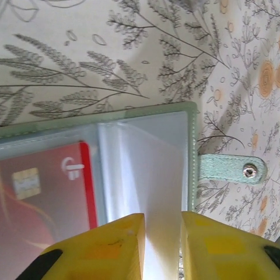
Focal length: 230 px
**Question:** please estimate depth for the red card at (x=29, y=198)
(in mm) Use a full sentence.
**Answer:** The depth of the red card at (x=29, y=198) is 90 millimeters.

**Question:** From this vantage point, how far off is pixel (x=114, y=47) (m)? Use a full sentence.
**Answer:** In this image, the depth of pixel (x=114, y=47) is roughly 0.113 meters.

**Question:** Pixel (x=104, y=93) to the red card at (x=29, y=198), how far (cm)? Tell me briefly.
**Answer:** Straight-line distance, pixel (x=104, y=93) to the red card at (x=29, y=198): 5.7 centimeters.

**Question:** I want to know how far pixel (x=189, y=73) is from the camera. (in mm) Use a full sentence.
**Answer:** From the viewpoint of this photo, pixel (x=189, y=73) is 152 millimeters away.

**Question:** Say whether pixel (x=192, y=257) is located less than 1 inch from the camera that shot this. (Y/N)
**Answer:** N

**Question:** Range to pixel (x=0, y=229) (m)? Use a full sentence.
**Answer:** The camera sees pixel (x=0, y=229) at a depth of 0.085 meters.

